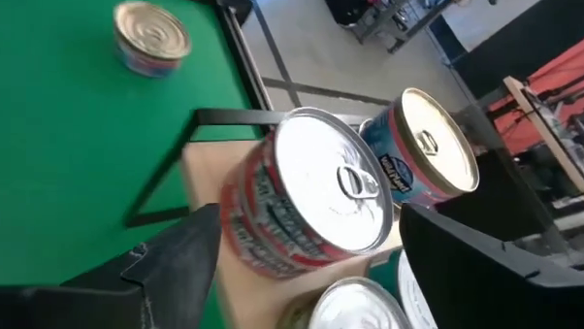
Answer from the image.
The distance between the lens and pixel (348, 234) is 152 millimeters.
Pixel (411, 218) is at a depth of 99 millimeters.
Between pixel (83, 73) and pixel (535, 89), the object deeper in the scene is pixel (535, 89).
